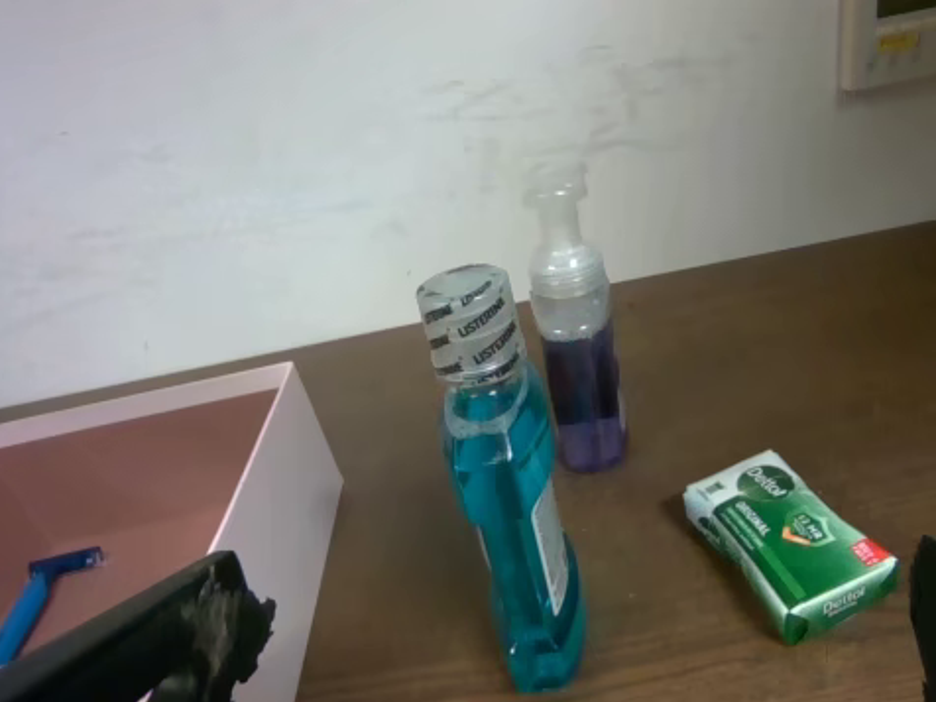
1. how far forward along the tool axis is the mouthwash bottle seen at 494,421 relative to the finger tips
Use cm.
Close to 11.2 centimeters.
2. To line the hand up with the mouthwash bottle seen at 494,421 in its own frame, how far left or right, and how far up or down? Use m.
The gripper should go 0.020 meters to the left and 0.038 meters down.
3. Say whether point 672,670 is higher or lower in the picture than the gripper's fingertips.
In the picture, point 672,670 appears lower than the gripper's fingertips.
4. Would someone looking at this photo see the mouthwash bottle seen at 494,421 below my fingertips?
No.
